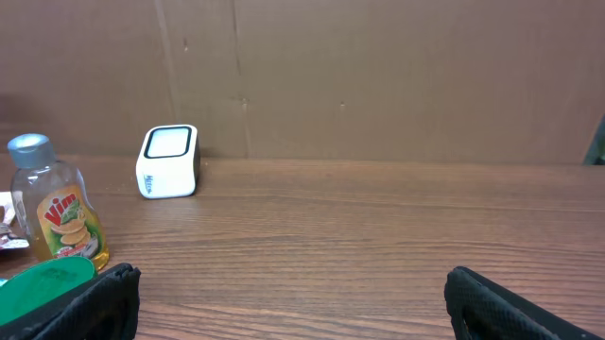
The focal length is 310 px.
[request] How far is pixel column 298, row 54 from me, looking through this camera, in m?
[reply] 0.551 meters.
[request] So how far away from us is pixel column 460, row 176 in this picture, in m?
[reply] 0.556 meters.
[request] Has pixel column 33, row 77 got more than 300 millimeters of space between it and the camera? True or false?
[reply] True.
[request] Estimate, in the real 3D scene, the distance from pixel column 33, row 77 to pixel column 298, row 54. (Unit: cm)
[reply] 56.0 centimeters.
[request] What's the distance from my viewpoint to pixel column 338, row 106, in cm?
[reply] 58.4 centimeters.
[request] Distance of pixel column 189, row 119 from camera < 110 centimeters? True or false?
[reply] True.
